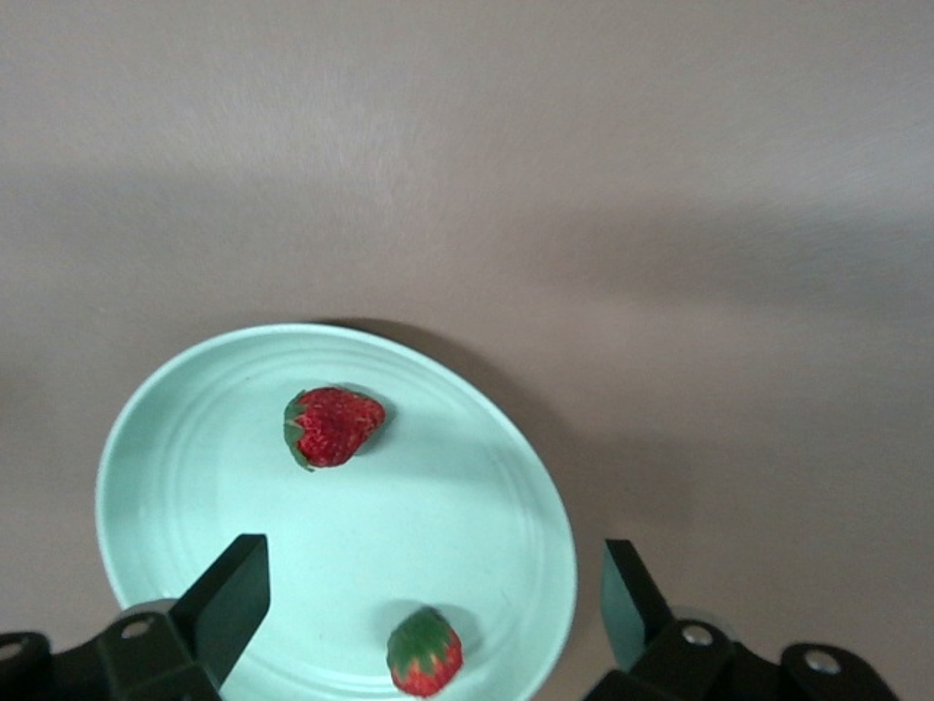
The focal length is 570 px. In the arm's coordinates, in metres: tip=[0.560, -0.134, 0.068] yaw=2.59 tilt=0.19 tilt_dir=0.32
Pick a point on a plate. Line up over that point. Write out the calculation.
Plate: pixel (445, 517)
Where the gripper would land: (466, 471)
Error right in the image ~ -0.010 m
Error up in the image ~ -0.022 m
Image right, in the arm's axes = (cos(yaw), sin(yaw)) = (cos(2.59), sin(2.59)) = (-0.852, 0.524)
Image up, in the arm's axes = (-sin(yaw), cos(yaw)) = (-0.524, -0.852)
Move = error right * image right + error up * image up = -0.010 * (-0.852, 0.524) + (-0.022) * (-0.524, -0.852) = (0.020, 0.014) m
Goal = tip + move = (0.560, -0.134) + (0.020, 0.014) = (0.580, -0.120) m
Length of the move = sqrt(0.020**2 + 0.014**2) = 0.024 m
Lined up before the move (within 0.02 m)? 0.024 >= 0.02, so no
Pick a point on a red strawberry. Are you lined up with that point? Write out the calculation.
Red strawberry: pixel (329, 419)
Where the gripper would land: (466, 471)
Error right in the image ~ -0.047 m
Error up in the image ~ 0.029 m
Image right, in the arm's axes = (cos(yaw), sin(yaw)) = (cos(2.59), sin(2.59)) = (-0.852, 0.524)
Image up, in the arm's axes = (-sin(yaw), cos(yaw)) = (-0.524, -0.852)
Move = error right * image right + error up * image up = -0.047 * (-0.852, 0.524) + 0.029 * (-0.524, -0.852) = (0.025, -0.049) m
Goal = tip + move = (0.560, -0.134) + (0.025, -0.049) = (0.585, -0.183) m
Length of the move = sqrt(0.025**2 + (-0.049)**2) = 0.055 m
Lined up (within 0.02 m)? 0.055 >= 0.02, so no
